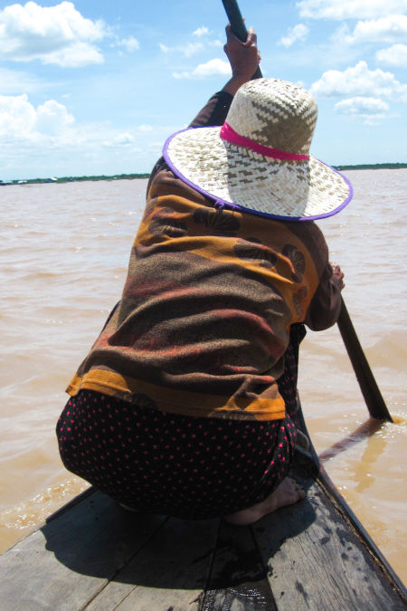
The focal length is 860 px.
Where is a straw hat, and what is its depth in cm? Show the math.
Pixel: (260, 157)
Edges: (170, 137), (349, 184)
Apparent size = √((349 - 170)² + (184 - 137)²) = 185 px
Actual size ≈ 35.7 cm
Distance = focal length · actual size / apparent size = 860 · 35.7 / 185 = 166.0 cm
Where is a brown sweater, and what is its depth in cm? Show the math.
Pixel: (211, 304)
Edges: (154, 405), (230, 98)
Apparent size = √((230 - 154)² + (405 - 98)²) = 316 px
Actual size ≈ 55.7 cm
Distance = focal length · actual size / apparent size = 860 · 55.7 / 316 = 151.6 cm
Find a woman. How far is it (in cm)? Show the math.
Pixel: (212, 313)
Edges: (162, 512), (252, 34)
Apparent size = √((252 - 162)² + (512 - 34)²) = 486 px
Actual size ≈ 87.0 cm
Distance = focal length · actual size / apparent size = 860 · 87.0 / 486 = 154.0 cm
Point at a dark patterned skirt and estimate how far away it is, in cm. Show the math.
Pixel: (176, 453)
Edges: (59, 446), (292, 457)
Apparent size = √((292 - 59)² + (457 - 446)²) = 233 px
Actual size ≈ 41.1 cm
Distance = focal length · actual size / apparent size = 860 · 41.1 / 233 = 151.7 cm
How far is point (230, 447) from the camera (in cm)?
149.2
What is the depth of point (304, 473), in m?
1.890
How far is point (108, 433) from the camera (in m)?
1.500
